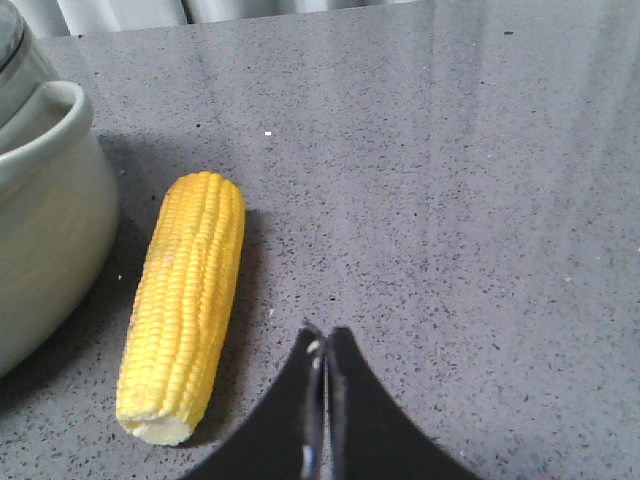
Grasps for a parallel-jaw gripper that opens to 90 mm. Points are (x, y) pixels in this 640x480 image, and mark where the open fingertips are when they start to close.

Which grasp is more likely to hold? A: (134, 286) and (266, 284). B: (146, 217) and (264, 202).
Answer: A

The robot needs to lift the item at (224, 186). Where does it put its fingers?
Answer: [[129, 302], [264, 279]]

